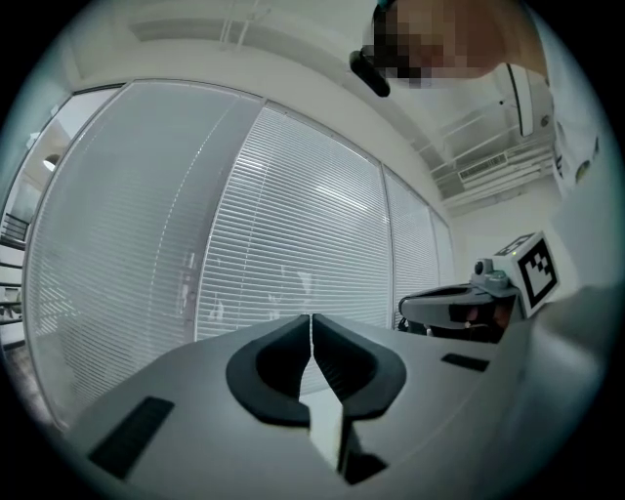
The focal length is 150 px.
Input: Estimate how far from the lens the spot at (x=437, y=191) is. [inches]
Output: 88.3 inches
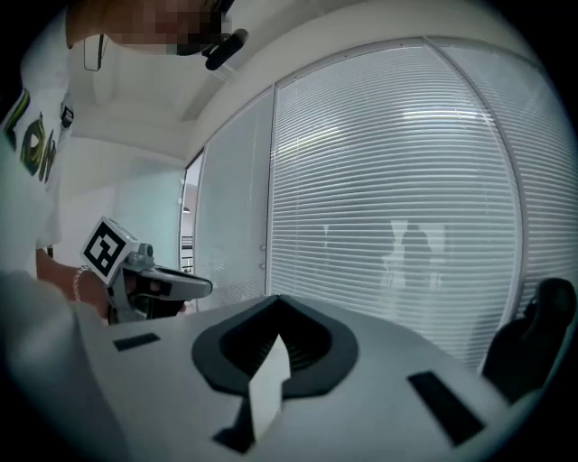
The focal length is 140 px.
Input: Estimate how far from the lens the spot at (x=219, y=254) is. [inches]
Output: 39.1 inches
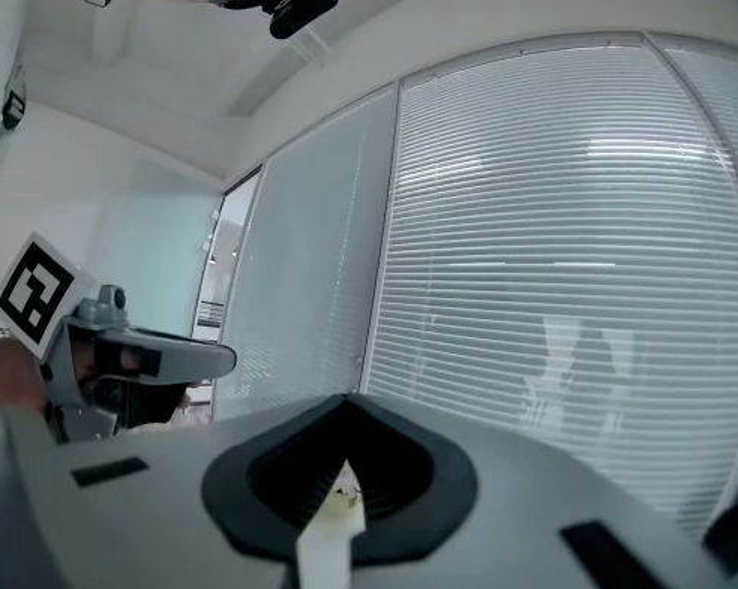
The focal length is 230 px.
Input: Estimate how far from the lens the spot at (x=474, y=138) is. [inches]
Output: 22.9 inches
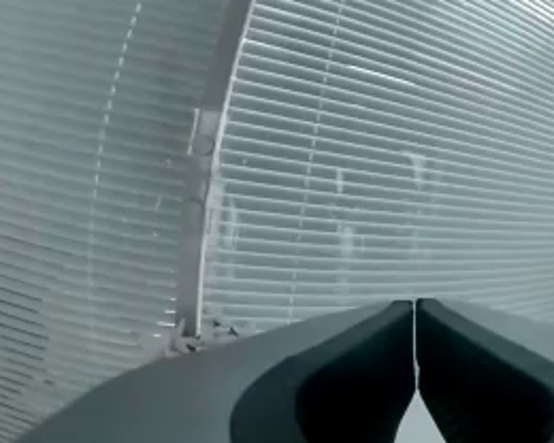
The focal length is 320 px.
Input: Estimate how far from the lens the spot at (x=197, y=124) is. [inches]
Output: 20.2 inches
